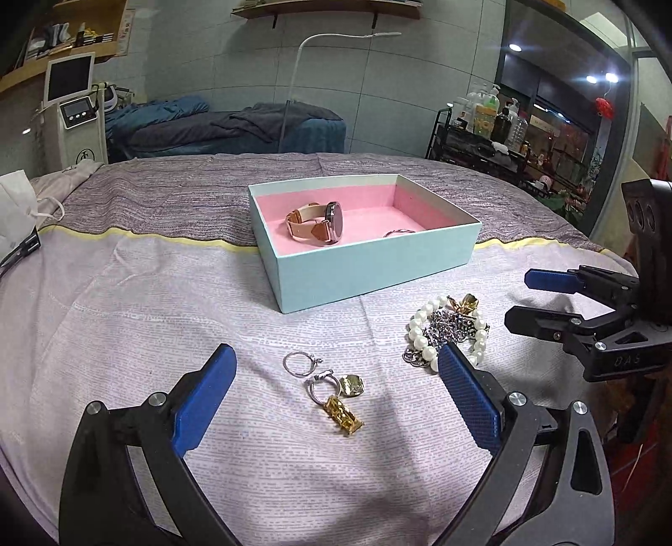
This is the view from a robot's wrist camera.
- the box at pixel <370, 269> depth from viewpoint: 189 mm
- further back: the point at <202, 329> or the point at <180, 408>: the point at <202, 329>
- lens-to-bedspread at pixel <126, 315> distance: 140 mm
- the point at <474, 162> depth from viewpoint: 797 mm
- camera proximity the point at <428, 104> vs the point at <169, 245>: the point at <169, 245>
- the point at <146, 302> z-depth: 155 mm
